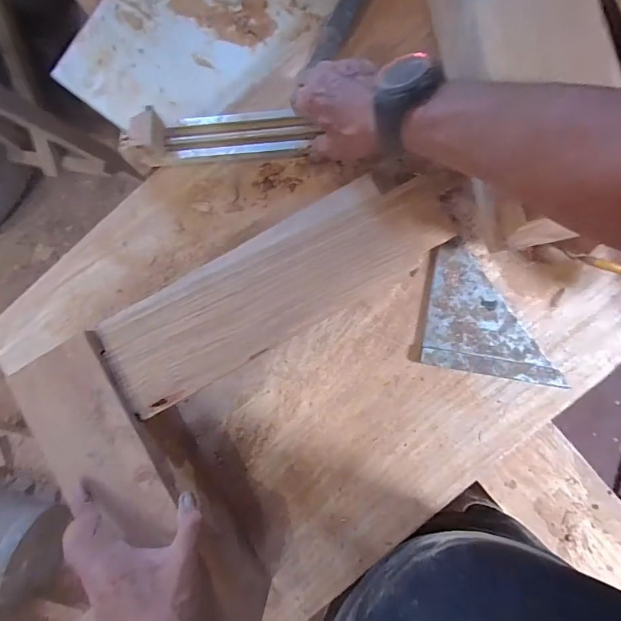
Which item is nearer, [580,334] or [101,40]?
[580,334]

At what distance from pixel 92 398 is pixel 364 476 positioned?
0.32 m

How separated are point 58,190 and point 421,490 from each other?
1.44 m

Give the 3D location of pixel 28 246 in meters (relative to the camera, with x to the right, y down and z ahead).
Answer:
(-0.970, -0.218, 1.318)

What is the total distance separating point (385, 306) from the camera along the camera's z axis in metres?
0.47

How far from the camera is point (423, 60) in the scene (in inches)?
12.14

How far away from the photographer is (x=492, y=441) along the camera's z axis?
45.5 centimetres

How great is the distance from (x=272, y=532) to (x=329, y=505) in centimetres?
7.9

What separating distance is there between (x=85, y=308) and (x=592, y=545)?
2.383ft

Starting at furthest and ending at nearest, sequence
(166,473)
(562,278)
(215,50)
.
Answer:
(215,50) > (562,278) > (166,473)

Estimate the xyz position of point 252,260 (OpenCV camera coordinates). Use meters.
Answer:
(-0.061, -0.052, 0.401)

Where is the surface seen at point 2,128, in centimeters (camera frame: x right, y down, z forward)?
(-80.6, -47.7, 100.4)

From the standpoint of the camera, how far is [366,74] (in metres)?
0.37

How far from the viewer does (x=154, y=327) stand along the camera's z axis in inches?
15.68

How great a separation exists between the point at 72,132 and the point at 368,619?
1.26 meters

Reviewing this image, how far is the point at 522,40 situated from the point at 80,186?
1393 millimetres

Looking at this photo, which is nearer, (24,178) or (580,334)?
(580,334)

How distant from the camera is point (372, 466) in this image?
1.532 ft

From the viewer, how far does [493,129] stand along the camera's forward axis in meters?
0.26

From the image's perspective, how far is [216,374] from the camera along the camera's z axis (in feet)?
1.33

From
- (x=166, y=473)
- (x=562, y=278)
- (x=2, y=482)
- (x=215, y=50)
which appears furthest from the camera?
(x=2, y=482)

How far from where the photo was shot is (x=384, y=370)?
468 millimetres

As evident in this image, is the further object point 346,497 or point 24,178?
point 24,178
